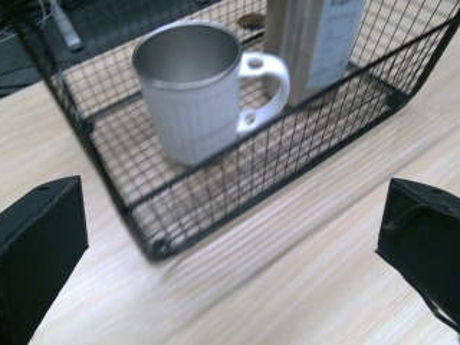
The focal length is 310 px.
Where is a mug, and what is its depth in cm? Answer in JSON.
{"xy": [190, 89], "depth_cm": 22.0}
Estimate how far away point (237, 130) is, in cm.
28.3
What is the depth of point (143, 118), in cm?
36.2
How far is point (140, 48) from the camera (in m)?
0.253
